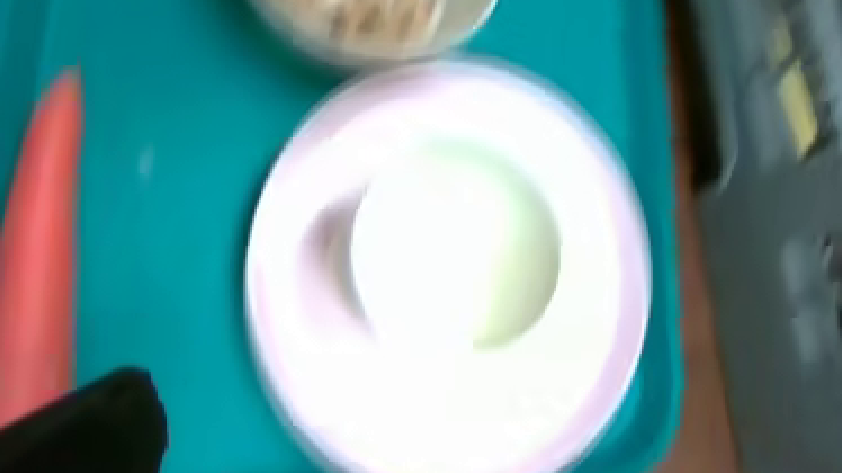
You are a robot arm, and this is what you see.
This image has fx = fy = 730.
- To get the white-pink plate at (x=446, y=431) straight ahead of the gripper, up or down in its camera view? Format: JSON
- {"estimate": "down"}
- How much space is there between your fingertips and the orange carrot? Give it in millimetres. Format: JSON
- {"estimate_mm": 213}
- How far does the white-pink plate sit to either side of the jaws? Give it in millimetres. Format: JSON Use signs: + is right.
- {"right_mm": -27}
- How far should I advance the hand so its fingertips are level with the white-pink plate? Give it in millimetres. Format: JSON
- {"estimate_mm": 155}
